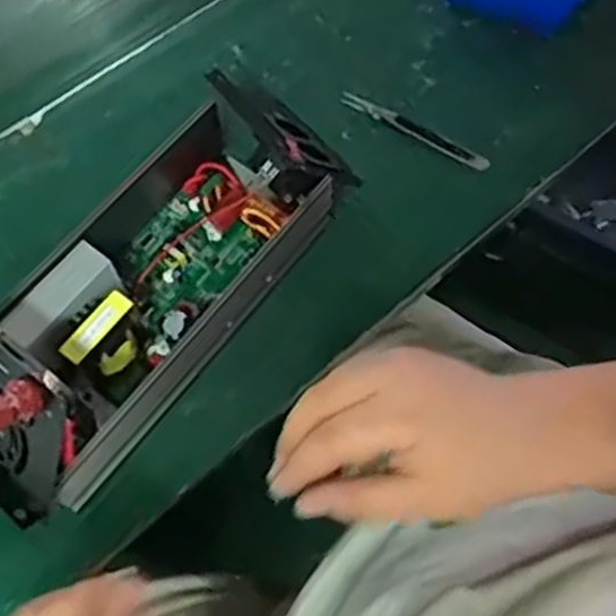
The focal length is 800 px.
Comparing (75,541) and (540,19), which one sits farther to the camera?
(540,19)

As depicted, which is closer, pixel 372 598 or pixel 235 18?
pixel 372 598

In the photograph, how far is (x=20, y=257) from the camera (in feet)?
1.726

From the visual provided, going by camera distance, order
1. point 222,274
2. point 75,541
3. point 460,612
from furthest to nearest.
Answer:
1. point 222,274
2. point 75,541
3. point 460,612

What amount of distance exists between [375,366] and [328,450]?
44mm

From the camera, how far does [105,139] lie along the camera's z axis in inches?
22.43

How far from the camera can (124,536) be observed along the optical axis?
0.473 meters

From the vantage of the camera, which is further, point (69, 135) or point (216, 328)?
point (69, 135)

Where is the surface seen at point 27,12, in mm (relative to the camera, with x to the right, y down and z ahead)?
(-725, -762, 2022)

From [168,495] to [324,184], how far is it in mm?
208

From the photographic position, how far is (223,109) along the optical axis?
511 mm

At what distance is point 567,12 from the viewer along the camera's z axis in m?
0.561

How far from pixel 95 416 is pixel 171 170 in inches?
7.02

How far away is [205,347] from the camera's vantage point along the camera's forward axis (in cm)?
49.1

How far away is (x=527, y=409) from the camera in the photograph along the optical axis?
396mm

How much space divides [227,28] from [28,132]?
6.60 inches

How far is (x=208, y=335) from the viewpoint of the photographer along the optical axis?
1.616ft

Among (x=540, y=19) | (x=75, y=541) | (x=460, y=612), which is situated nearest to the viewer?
(x=460, y=612)

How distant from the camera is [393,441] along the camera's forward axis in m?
0.369

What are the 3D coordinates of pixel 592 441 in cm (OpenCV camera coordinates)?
(13.7, 6.3, 39.1)

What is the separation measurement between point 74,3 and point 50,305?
1942mm

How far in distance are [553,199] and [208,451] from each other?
1.038m

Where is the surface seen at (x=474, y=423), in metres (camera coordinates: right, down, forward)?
(0.077, 0.053, 0.380)
